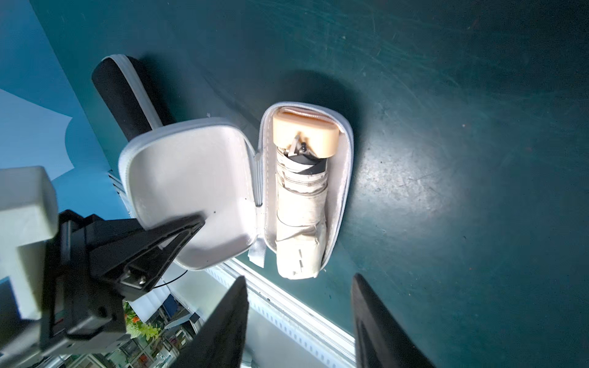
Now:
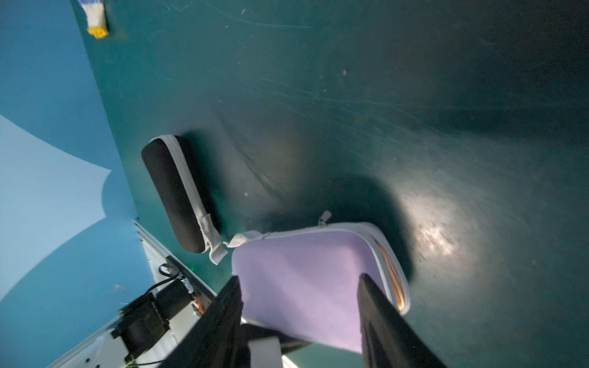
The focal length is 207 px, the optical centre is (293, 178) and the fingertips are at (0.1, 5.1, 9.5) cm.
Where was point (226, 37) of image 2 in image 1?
out of view
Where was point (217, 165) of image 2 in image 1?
[177, 87]
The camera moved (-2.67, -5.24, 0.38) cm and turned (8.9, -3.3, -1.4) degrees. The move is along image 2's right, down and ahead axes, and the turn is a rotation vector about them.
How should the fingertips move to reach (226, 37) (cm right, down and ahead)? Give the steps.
Same point in image 1: out of view, so can't triangulate
Depth ~ 20.2 cm
Right of the camera ~ -6.6 cm
Down from the camera ~ -12.8 cm
Offset = (right, down, depth) - fingertips = (-6.6, -12.8, 20.2) - (0.1, 5.1, 9.5) = (-6.7, -17.9, 10.7) cm
Is that point where the fingertips would close? no
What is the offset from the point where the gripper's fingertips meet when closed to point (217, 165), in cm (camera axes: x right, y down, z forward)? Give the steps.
Same point in image 1: (177, 87)
Lens distortion: small, but non-square pixels can throw off triangulation
Depth ~ 27.7 cm
Right of the camera = (x - centre x) * depth / focal length = (217 - 293) * 27.7 / 207 = -10.2 cm
Down from the camera = (y - centre y) * depth / focal length = (165 - 178) * 27.7 / 207 = -1.7 cm
Offset = (right, down, depth) - fingertips = (-10.2, -1.7, 27.7) - (0.1, 5.1, 9.5) = (-10.3, -6.8, 18.2) cm
Is that point where the fingertips would close? no
